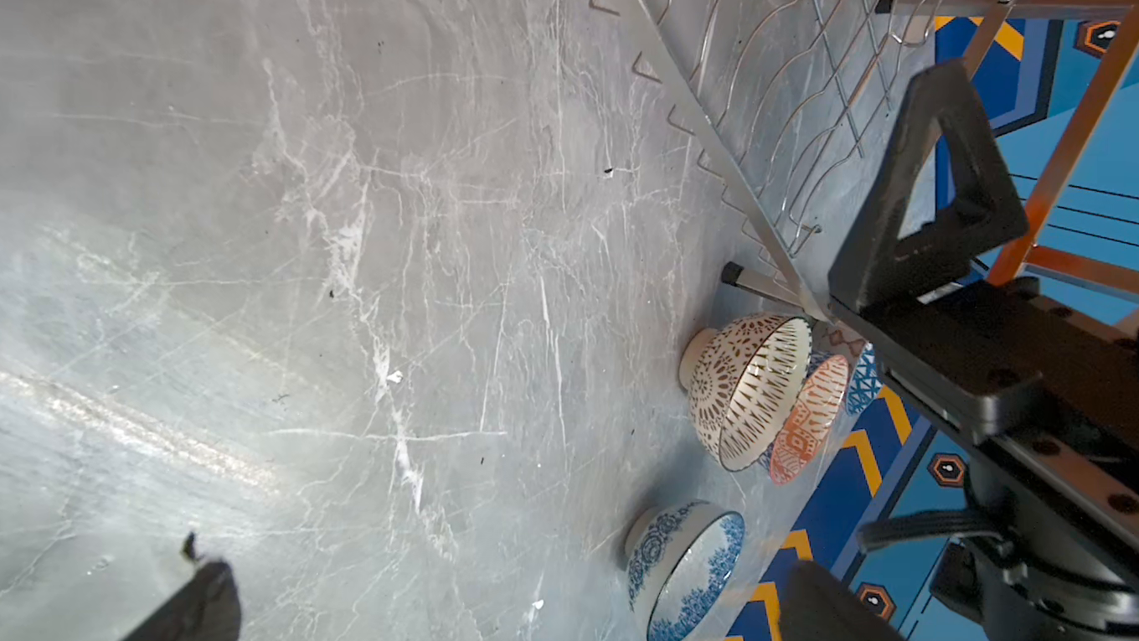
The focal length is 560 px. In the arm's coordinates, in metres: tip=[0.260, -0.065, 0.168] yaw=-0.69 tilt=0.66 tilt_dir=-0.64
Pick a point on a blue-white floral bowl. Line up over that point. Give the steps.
Blue-white floral bowl: at (688, 540)
Where the gripper would land: (244, 268)
Offset right in the image ≈ 0.248 m
Offset up in the image ≈ -0.254 m
Image right, in the arm's axes = (cos(yaw), sin(yaw)) = (cos(-0.69), sin(-0.69)) = (0.771, -0.637)
Image up, in the arm's axes = (-sin(yaw), cos(yaw)) = (0.637, 0.771)
Move = offset right × image right + offset up × image up = 0.248 × (0.771, -0.637) + (-0.254) × (0.637, 0.771) = (0.029, -0.354) m
Target = tip + move = (0.260, -0.065) + (0.029, -0.354) = (0.289, -0.419) m
Length of the move = √(0.029² + (-0.354)²) = 0.355 m
Lined up to begin with (within 0.02 m)? 0.355 ≥ 0.02, so no
